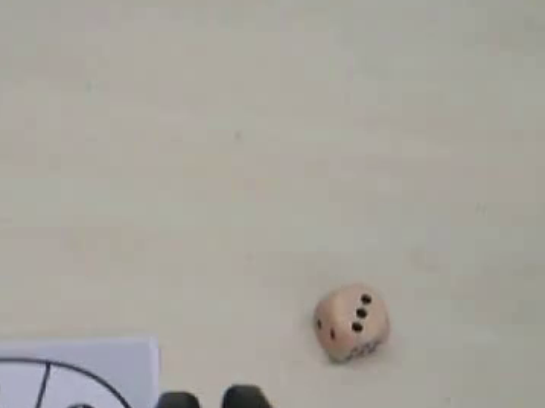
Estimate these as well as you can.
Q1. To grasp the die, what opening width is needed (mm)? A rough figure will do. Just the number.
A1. 36

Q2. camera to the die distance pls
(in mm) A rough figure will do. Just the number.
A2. 369

